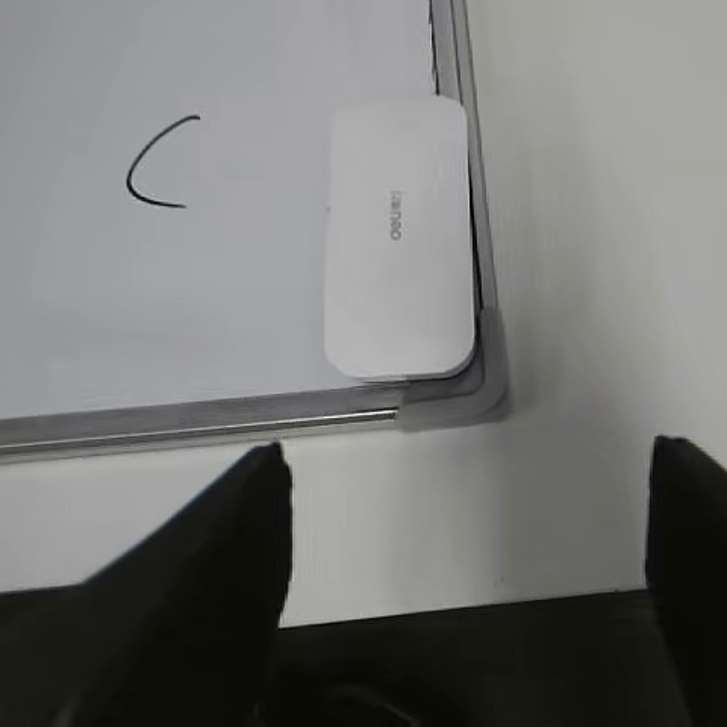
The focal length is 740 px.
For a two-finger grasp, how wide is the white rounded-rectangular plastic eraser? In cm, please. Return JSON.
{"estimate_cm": 6.1}
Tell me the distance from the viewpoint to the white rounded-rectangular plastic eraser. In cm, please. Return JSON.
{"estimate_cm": 30.4}
